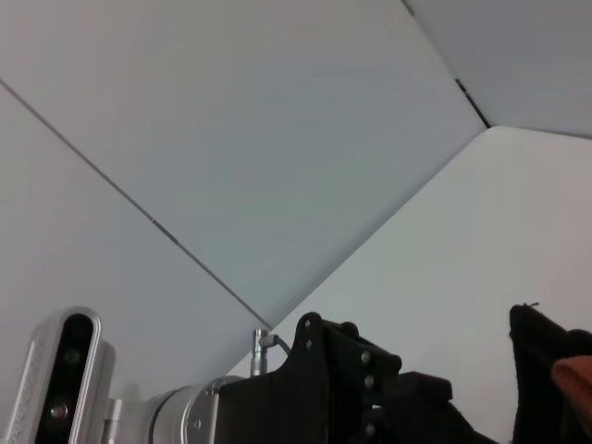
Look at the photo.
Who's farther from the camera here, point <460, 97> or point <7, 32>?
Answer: Point <460, 97>.
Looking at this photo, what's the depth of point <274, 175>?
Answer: 69.1cm.
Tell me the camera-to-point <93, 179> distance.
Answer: 62.6cm.
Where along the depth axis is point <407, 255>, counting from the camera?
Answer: 66.7cm.
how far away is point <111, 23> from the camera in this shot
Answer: 58.6cm.
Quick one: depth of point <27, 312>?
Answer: 64.6cm.
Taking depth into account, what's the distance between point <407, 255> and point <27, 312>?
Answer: 44.4cm.
